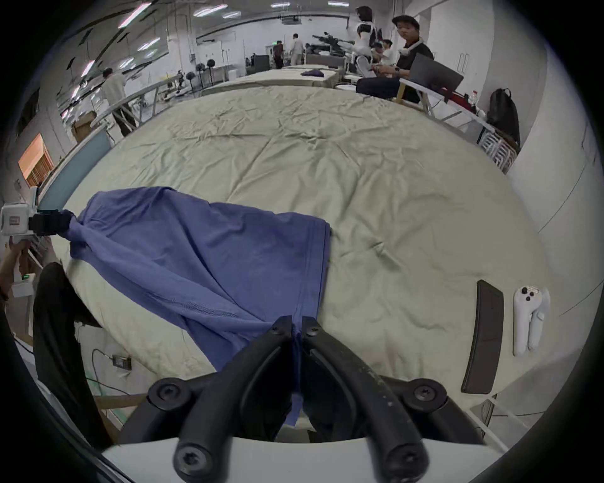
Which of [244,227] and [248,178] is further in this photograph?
[248,178]

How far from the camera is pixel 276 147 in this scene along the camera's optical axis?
0.32 meters

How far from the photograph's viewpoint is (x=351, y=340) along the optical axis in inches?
5.81

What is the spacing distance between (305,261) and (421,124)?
2.472 feet

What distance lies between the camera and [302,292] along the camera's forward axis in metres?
0.16

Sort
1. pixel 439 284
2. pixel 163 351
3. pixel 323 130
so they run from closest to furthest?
pixel 163 351, pixel 439 284, pixel 323 130

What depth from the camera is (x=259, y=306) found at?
153 millimetres

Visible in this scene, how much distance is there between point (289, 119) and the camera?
0.41m

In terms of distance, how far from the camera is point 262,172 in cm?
27.2

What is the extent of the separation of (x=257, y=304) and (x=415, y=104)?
172.7 centimetres

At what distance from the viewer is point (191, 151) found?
12.95 inches

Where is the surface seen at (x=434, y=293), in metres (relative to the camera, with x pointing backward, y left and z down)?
(-0.168, -0.157, 0.061)

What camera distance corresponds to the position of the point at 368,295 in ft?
0.56

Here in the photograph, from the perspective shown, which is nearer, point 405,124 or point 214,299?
point 214,299

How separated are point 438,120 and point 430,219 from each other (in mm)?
964

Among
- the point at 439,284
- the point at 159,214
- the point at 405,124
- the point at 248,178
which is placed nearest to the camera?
the point at 439,284

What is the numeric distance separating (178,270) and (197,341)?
0.08m

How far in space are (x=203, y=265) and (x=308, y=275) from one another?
0.11m

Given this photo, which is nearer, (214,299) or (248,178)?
(214,299)

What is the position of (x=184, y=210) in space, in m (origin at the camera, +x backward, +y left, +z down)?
(-0.198, 0.154, -0.042)

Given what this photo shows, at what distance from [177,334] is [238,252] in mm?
115

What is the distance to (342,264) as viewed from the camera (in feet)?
0.62

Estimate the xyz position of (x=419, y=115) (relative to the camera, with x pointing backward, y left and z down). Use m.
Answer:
(-0.598, -0.566, -0.614)
